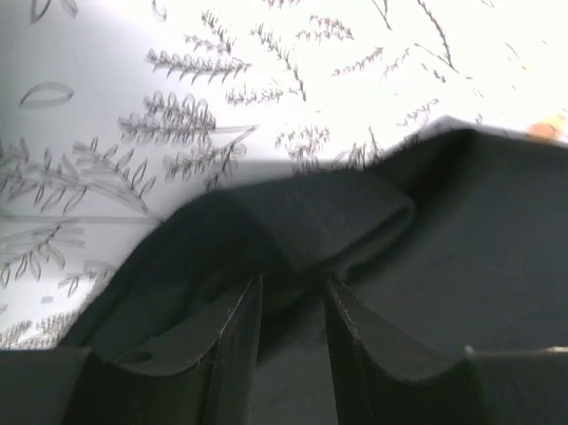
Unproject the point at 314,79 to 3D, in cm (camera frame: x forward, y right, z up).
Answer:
(12.0, 0.9, 3.8)

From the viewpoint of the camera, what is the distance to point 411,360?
0.234ft

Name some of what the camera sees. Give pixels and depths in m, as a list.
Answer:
- black shirt (313, 221): 0.142 m

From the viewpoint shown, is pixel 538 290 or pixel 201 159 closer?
pixel 201 159

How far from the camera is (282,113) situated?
0.405 ft

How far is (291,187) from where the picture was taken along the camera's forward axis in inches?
5.43

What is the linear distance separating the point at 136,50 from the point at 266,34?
1.28 inches

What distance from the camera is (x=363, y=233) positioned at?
0.149 metres

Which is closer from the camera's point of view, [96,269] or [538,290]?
[96,269]

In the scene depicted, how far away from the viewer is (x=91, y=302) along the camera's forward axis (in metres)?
0.142

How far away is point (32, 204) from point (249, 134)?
63mm

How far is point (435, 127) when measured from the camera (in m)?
0.145

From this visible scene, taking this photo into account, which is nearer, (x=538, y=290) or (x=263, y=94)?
(x=263, y=94)

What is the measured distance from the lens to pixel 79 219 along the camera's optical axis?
0.401 ft

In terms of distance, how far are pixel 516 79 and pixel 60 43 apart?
0.465 feet

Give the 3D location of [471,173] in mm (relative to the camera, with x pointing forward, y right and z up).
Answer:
(157, 72, 15)

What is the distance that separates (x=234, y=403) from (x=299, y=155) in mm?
77

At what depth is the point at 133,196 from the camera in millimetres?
123
